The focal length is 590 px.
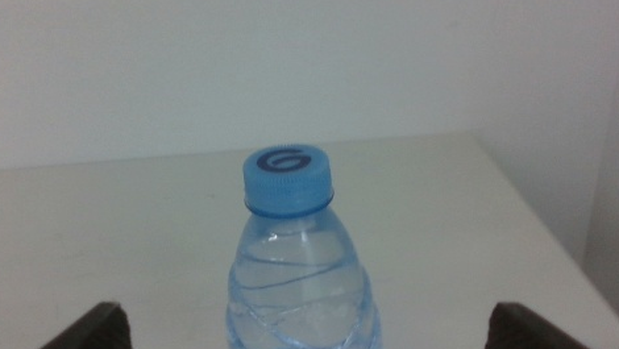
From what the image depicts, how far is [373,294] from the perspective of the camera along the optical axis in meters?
0.40

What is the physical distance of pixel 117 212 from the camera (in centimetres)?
51.4

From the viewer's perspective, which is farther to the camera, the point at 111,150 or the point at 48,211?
the point at 111,150

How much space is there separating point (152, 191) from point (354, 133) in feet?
0.71

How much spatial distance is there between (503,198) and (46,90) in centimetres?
43.7

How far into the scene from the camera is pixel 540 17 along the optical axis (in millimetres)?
582

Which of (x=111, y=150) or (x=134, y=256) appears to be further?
(x=111, y=150)

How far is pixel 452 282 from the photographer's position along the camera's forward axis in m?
0.40

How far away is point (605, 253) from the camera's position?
2.193 feet

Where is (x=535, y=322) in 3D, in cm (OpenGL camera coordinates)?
(3.9, -2.6, -10.7)

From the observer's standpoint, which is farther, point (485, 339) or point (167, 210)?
point (167, 210)

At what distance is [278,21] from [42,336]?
34.2 cm

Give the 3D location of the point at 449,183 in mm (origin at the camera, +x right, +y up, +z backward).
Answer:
(122, -8, -528)

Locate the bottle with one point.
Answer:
(302,303)

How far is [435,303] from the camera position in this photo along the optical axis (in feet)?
1.26

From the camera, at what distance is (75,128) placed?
598 mm

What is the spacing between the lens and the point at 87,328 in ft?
0.33

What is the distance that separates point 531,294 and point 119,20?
0.42 m
